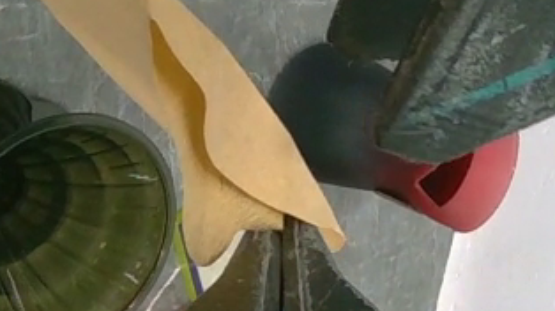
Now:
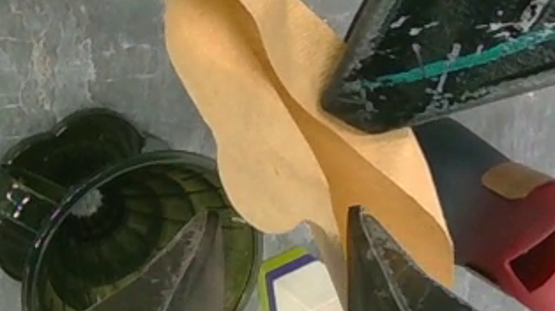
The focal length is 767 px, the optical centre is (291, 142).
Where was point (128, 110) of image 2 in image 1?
[12, 75]
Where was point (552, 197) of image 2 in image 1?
hidden
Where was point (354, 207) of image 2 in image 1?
moved
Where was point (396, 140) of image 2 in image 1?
moved
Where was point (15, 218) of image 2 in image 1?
out of view
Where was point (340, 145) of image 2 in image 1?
moved
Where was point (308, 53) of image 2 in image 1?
moved
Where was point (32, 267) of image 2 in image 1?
out of view
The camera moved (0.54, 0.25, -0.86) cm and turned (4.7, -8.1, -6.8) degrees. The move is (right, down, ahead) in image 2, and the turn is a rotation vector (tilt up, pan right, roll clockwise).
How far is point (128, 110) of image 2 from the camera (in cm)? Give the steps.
In image 1: (12, 75)
Lens distortion: small
Without the rotation = (12, 75) rotated by (-4.7, 8.1, 6.8) degrees = (136, 115)
Disparity in x = 136 - 128 = 8 px, too small to triangulate
Depth ~ 37.7 cm
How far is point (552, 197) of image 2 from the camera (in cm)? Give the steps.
In image 1: hidden, so can't triangulate
Depth ~ 40.2 cm
